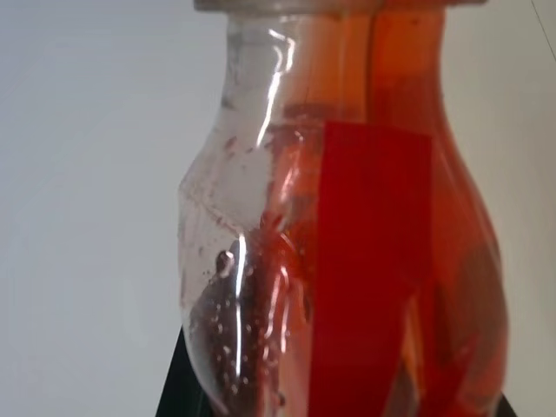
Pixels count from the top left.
depth from camera for pixel (x=499, y=314)
(in mm)
Answer: 192mm.
Could you estimate how far pixel (x=465, y=178) is from the camera? (in mm)
Answer: 196mm.
Distance between pixel (x=465, y=178) and pixel (x=499, y=314) please
(in mm)
Answer: 80mm.
Calculate the distance from pixel (x=441, y=218) to pixel (x=433, y=200). (in mm)
Answer: 11mm.
Which has the larger distance to the camera, pixel (x=433, y=200) or pixel (x=310, y=367)?
Answer: Pixel (x=433, y=200).
